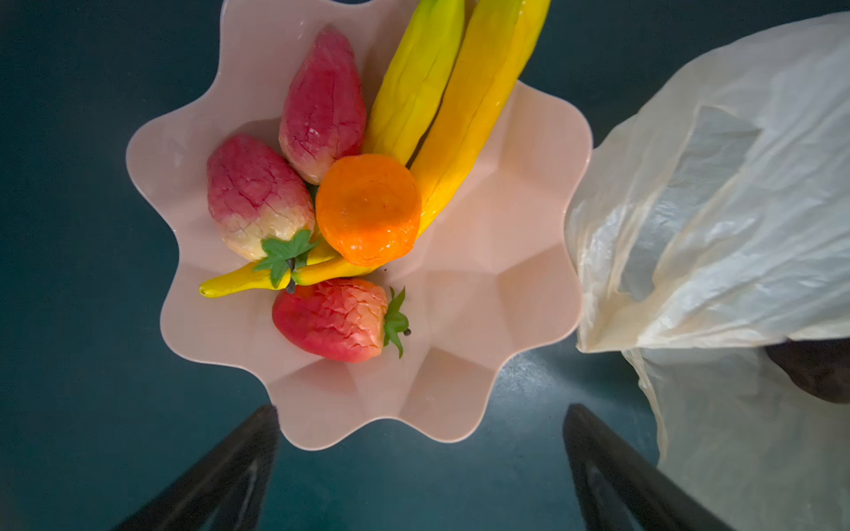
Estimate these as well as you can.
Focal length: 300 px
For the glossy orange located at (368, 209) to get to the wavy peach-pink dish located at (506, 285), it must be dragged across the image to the right.
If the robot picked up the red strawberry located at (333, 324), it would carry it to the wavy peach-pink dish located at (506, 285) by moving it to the right in the frame.
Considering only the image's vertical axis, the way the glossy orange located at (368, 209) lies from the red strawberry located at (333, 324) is up.
